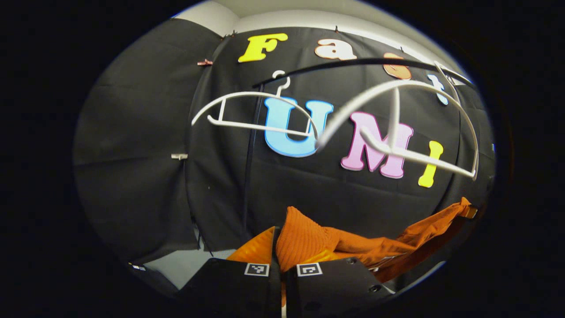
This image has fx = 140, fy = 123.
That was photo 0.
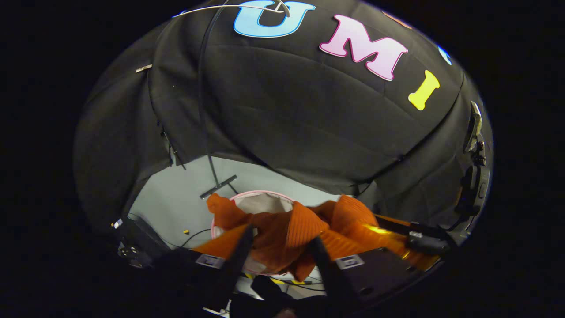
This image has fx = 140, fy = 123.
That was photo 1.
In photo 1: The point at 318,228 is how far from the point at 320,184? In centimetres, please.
roughly 108.5 cm
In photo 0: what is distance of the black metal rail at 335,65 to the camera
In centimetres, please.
roughly 19.5 cm
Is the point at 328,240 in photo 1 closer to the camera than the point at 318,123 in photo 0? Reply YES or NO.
YES
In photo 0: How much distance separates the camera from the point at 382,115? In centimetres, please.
roughly 52.4 cm
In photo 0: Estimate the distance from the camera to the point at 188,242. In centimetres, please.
roughly 78.3 cm
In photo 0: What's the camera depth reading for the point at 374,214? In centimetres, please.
roughly 59.5 cm
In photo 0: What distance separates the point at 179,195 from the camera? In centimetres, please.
roughly 73.0 cm
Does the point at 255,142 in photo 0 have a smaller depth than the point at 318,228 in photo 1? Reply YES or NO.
NO
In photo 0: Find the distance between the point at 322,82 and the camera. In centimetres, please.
roughly 55.2 cm
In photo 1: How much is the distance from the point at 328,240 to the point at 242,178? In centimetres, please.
roughly 105.3 cm
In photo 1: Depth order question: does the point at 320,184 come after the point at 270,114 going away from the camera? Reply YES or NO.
YES
